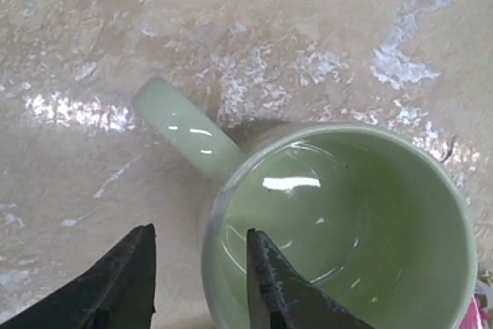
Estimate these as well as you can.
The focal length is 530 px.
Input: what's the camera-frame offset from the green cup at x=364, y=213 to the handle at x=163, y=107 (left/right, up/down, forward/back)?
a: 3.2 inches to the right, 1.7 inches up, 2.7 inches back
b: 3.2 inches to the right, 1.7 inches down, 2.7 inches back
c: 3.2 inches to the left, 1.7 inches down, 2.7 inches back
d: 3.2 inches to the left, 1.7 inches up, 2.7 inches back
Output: d
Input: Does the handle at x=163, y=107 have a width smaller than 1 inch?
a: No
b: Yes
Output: b
